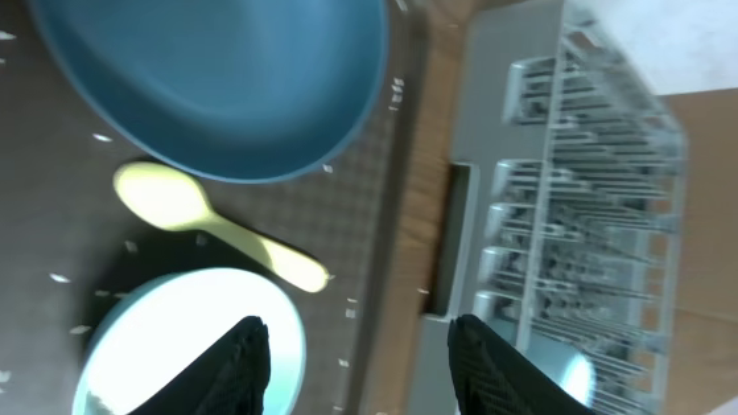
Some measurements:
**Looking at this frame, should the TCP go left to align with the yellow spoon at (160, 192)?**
Yes

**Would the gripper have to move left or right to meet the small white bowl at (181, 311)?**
Left

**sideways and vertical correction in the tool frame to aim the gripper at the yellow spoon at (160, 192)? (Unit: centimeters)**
Left 10.9 centimeters, down 3.7 centimeters

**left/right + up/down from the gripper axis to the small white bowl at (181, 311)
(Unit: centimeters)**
Left 9.9 centimeters, down 10.0 centimeters

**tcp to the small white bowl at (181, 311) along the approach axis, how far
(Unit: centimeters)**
11.7 centimeters

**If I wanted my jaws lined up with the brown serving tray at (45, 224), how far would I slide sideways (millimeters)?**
Left 154 millimeters

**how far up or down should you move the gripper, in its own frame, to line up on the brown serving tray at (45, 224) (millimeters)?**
Down 38 millimeters

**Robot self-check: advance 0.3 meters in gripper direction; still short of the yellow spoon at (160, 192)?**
No

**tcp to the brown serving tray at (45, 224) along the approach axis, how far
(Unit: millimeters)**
111 millimeters

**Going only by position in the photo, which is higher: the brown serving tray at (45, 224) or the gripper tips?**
The brown serving tray at (45, 224)

